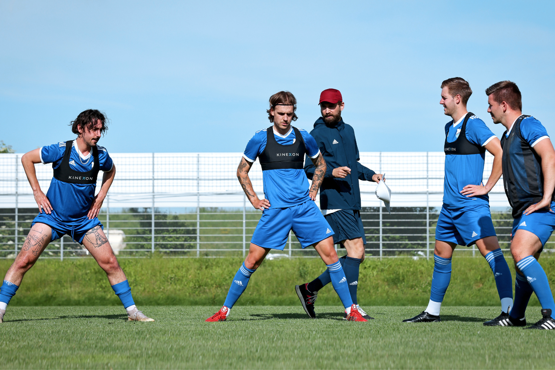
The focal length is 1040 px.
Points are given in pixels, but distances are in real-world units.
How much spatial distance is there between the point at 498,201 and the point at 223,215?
27.6 feet

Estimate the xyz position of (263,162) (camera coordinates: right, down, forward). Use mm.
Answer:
(-154, -243, 11148)

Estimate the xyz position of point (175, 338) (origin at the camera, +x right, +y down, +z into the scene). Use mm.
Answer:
(-802, 1203, 8172)

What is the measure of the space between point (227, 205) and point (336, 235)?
61.9 ft

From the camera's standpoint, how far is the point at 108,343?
7777 millimetres

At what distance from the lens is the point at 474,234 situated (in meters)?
10.1

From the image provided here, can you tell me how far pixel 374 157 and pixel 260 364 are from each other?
24.0 m

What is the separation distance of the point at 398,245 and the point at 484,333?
22.5 metres

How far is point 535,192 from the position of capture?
29.9ft

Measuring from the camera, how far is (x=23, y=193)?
3166cm

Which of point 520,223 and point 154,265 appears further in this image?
point 154,265

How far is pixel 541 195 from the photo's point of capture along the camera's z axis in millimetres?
9070

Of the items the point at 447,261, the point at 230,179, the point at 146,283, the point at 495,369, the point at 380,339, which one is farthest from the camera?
the point at 230,179

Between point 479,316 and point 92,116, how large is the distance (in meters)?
5.35

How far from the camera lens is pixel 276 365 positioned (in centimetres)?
624

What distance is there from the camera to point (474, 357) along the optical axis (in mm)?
6543

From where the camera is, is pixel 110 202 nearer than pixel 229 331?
No

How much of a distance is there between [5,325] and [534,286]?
206 inches

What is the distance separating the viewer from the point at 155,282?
23.4m

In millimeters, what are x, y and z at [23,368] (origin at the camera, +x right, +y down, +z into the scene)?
(-1514, 1093, 6191)

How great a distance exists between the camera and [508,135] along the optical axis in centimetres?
953

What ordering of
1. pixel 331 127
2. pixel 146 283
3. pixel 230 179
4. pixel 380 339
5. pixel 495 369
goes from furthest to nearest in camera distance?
pixel 230 179
pixel 146 283
pixel 331 127
pixel 380 339
pixel 495 369

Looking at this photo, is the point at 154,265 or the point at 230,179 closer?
the point at 154,265
